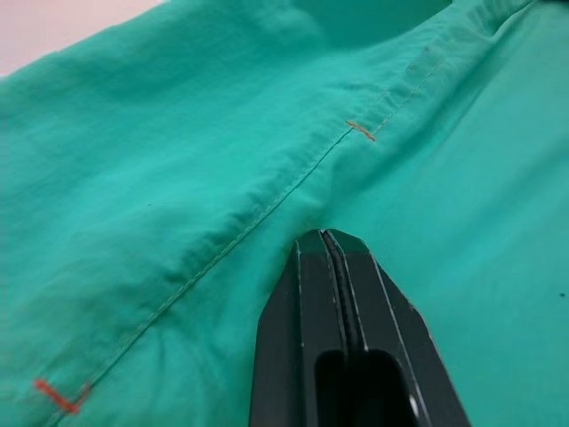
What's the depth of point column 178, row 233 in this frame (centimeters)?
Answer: ~8.3 centimeters
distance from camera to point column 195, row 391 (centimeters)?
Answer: ~6.9 centimeters
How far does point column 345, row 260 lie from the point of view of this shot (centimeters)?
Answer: ~7.2 centimeters
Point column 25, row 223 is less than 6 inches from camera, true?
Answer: Yes
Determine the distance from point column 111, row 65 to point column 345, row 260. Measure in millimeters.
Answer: ~95 millimeters
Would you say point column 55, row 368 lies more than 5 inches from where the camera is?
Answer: No
